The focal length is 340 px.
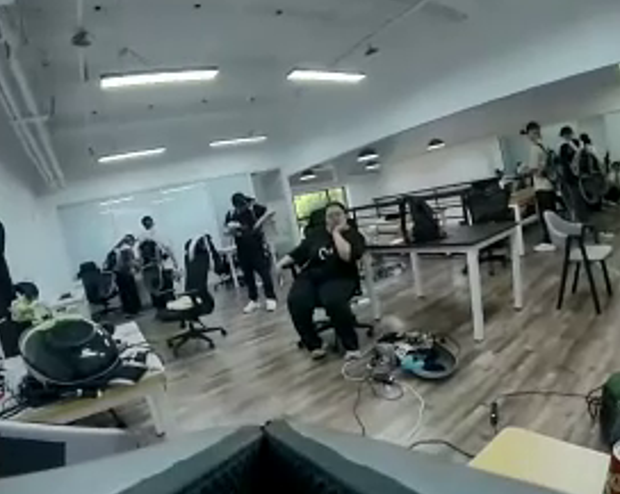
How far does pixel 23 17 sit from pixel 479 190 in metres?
5.059

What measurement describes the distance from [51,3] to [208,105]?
3.297 metres

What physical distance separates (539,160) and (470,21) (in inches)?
81.22

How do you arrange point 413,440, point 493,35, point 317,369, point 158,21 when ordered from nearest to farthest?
1. point 413,440
2. point 317,369
3. point 158,21
4. point 493,35

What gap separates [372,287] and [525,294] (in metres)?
1.456

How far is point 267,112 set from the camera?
5.655 meters

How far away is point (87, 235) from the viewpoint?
4922mm

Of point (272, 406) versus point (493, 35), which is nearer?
point (272, 406)

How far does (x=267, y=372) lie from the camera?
2.598 m

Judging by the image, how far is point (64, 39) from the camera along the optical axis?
9.299 ft

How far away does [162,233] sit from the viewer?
520.7 centimetres

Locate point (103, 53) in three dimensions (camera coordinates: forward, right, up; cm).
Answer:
(338.5, -242.6, 236.8)

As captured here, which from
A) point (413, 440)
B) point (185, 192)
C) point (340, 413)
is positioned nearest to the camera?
point (413, 440)

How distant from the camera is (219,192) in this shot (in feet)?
18.008

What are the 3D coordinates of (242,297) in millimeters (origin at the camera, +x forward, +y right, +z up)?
(5333, -1059, -798)

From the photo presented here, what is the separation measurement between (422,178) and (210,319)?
4292mm

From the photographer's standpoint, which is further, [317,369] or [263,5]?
[263,5]

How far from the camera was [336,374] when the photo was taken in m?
2.377

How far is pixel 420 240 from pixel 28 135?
13.559 feet

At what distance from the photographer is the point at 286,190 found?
5.628 metres

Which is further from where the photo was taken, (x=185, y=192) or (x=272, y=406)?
(x=185, y=192)

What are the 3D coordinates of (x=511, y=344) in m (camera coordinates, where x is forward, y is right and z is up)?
(2.203, 1.406, -0.668)

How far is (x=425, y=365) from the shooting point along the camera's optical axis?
2.077 m
